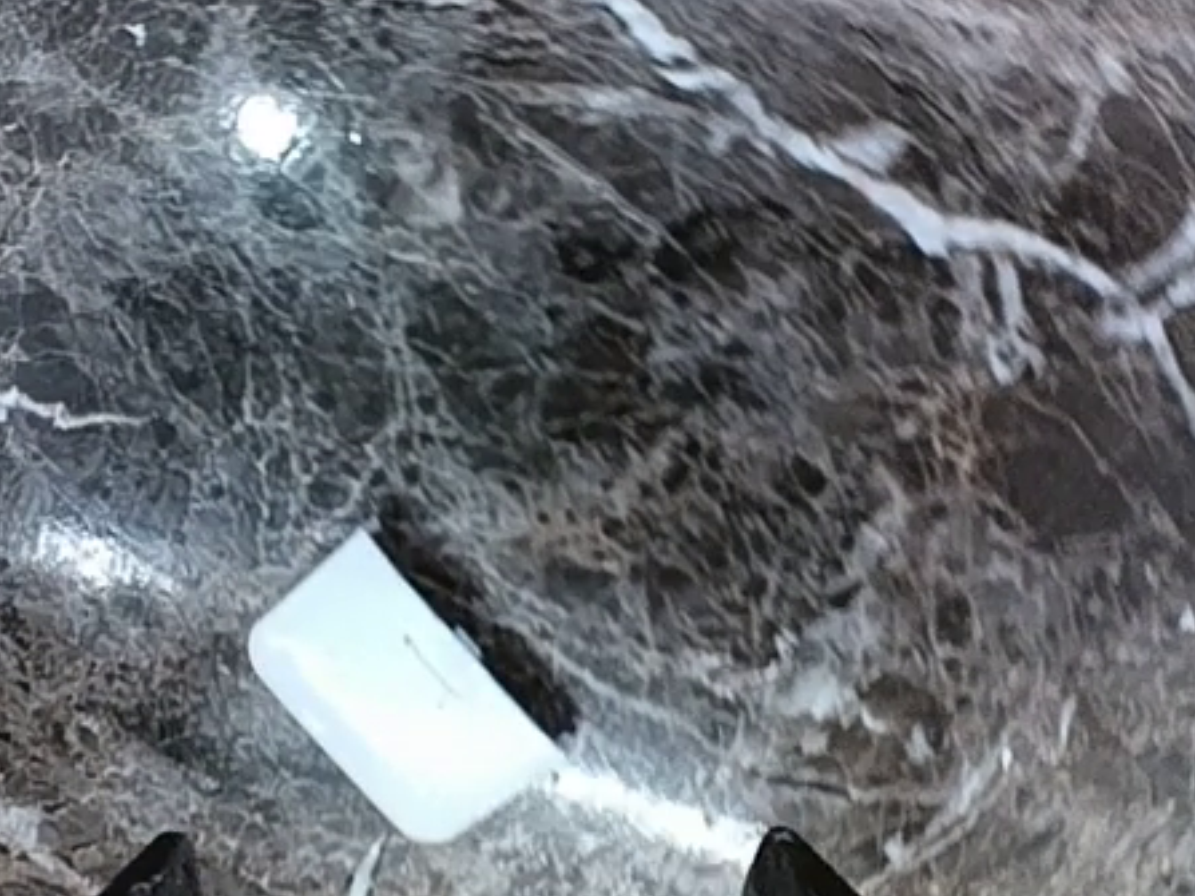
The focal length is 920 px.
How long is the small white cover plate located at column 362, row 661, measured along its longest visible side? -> About 5.3cm.
